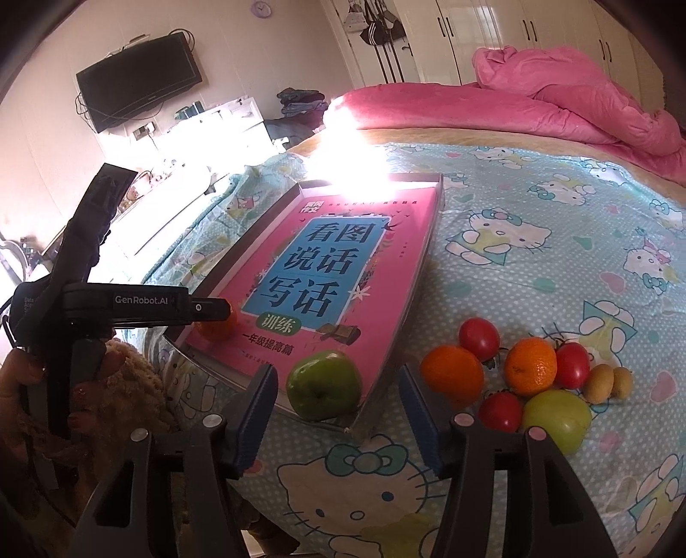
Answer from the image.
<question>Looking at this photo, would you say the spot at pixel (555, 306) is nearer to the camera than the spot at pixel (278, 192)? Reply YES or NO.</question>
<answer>YES</answer>
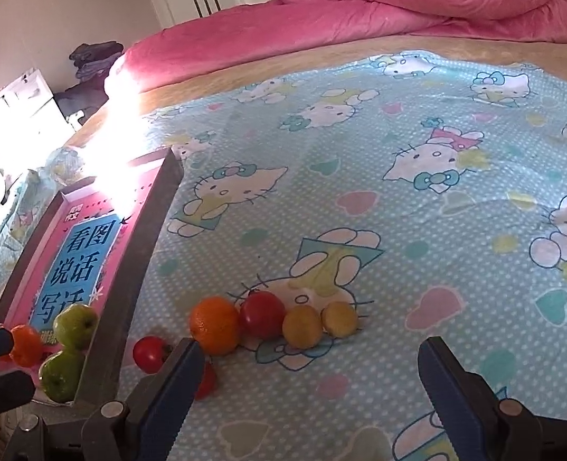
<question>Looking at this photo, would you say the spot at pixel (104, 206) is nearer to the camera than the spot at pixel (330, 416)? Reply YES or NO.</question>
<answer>NO</answer>
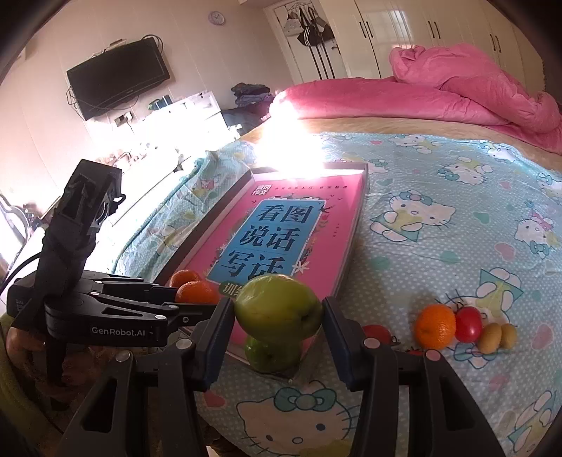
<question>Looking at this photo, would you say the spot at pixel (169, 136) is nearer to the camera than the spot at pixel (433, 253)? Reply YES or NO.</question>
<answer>NO</answer>
